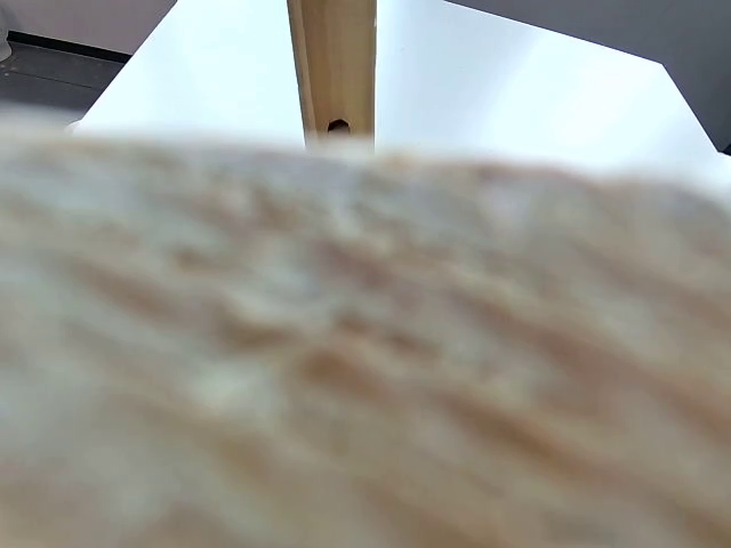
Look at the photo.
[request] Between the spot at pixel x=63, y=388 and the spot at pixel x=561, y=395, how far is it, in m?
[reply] About 0.130 m.
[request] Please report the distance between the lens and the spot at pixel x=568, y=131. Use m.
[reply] About 0.430 m.
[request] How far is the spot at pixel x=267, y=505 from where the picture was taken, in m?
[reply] About 0.069 m.
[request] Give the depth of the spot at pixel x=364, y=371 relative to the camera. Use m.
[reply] About 0.097 m.
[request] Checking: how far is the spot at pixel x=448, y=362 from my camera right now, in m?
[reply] About 0.100 m.
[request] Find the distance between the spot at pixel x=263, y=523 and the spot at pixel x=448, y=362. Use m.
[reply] About 0.061 m.
